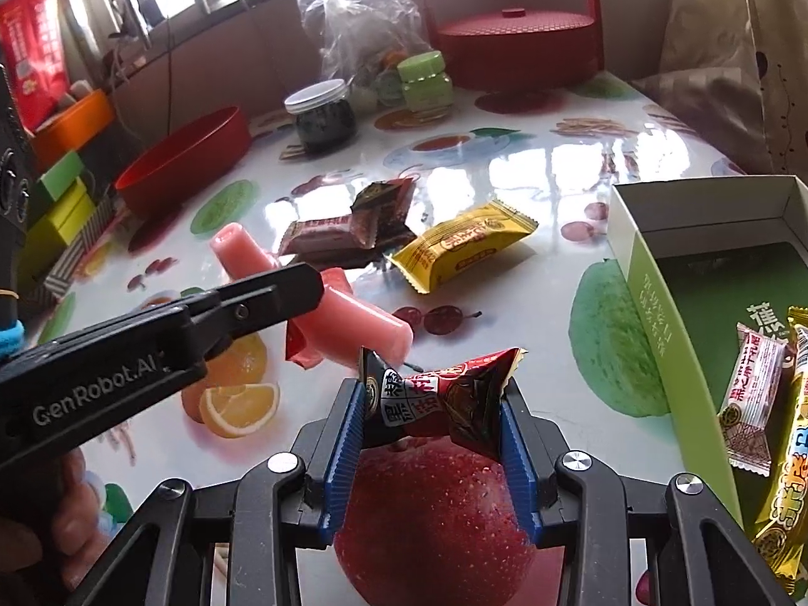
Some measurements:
### open gripper how much for the gold peanut-crisp packet at (449, 248)? Round it.
About 0.03 m.

### Camera distance of the box at (661, 222)? Round it.
That's 0.19 m.

